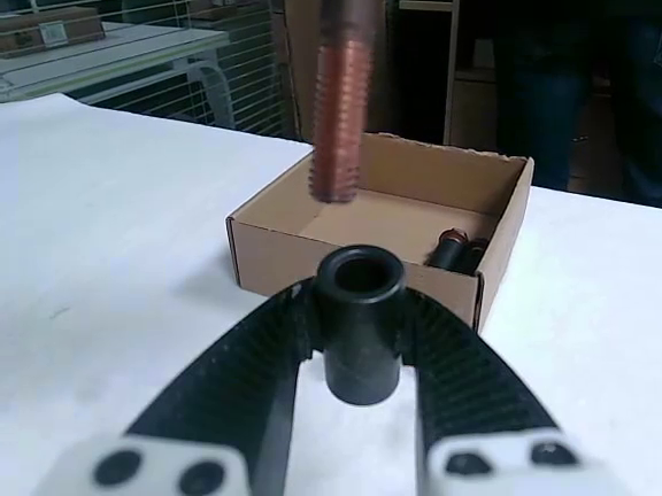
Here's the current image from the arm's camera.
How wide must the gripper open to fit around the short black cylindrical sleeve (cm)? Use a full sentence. The breadth of the short black cylindrical sleeve is about 1.7 cm.
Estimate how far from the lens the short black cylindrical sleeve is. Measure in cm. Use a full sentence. The depth at the short black cylindrical sleeve is 12.1 cm.
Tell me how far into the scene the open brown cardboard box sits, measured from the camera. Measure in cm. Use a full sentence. From where the picture was taken, the open brown cardboard box is about 30.3 cm away.
